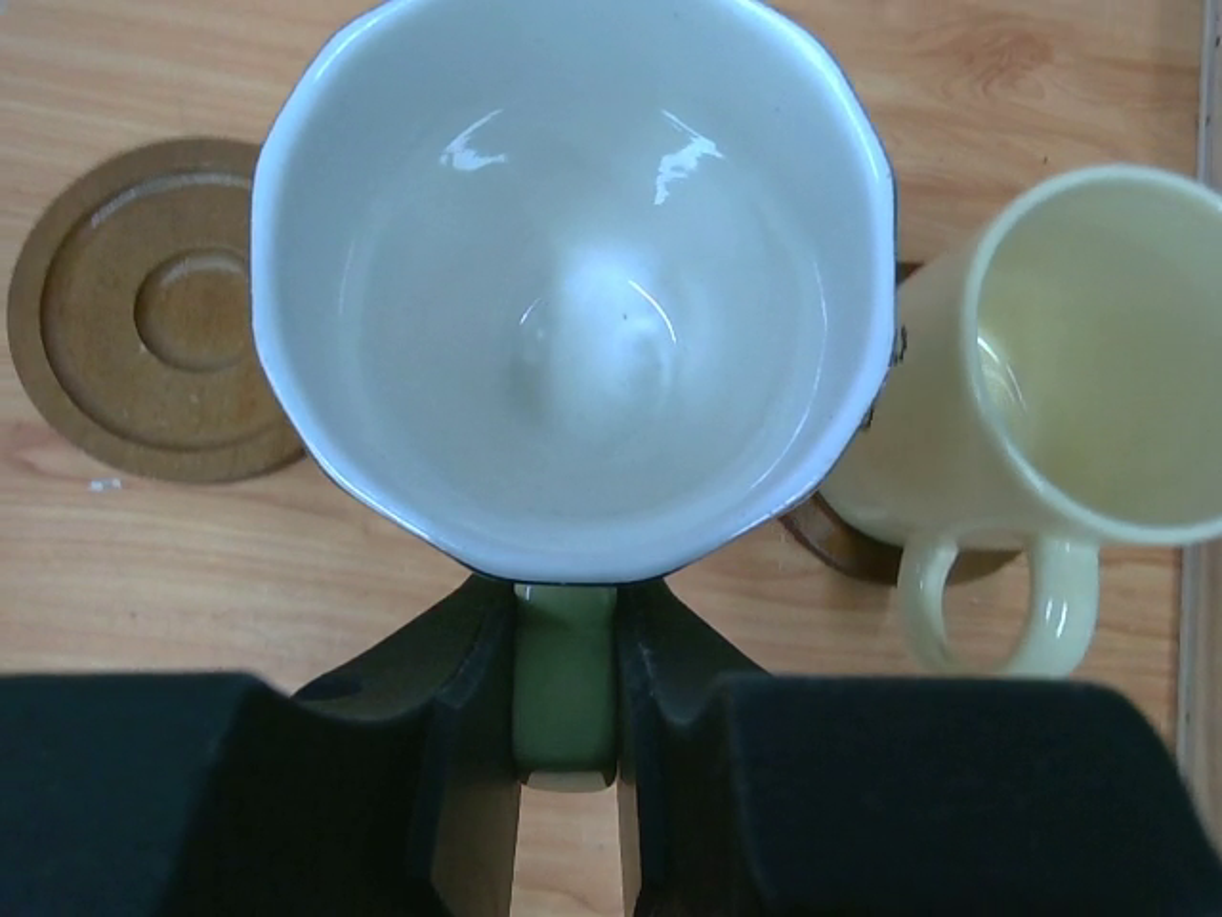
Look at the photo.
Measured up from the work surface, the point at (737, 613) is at 0 in.
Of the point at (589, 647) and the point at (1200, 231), the point at (589, 647) is higher.
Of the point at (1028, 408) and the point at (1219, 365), the point at (1219, 365) is higher.
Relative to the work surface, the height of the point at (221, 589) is 0 in.
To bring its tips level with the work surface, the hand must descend 3 in.
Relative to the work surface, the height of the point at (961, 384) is 4 in.
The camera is 9 in above the work surface.
